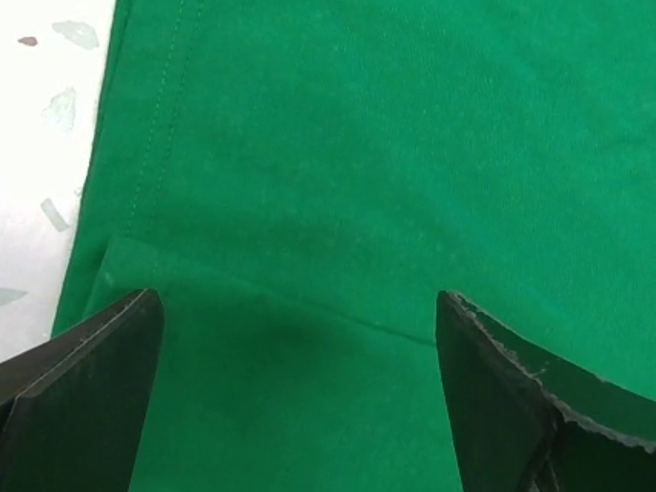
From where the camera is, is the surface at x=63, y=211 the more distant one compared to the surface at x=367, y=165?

no

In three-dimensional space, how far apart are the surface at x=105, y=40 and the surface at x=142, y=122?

1.1 inches

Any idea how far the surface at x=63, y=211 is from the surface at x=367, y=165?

3.8 inches

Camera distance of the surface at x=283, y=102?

7.6 inches

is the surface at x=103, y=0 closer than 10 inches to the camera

yes

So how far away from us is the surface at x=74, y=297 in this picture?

6.8 inches

